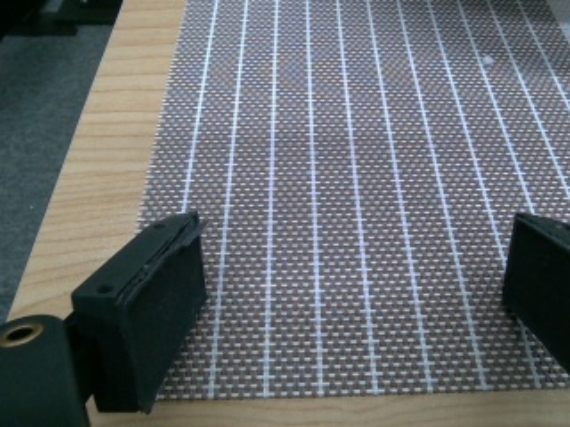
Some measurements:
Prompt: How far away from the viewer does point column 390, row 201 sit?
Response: 11.1 centimetres

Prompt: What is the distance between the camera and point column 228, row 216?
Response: 11.4 centimetres

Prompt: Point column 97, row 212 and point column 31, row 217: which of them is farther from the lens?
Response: point column 31, row 217

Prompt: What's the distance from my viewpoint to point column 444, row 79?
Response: 13.3 centimetres

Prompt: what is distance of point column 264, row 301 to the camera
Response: 10.0 centimetres

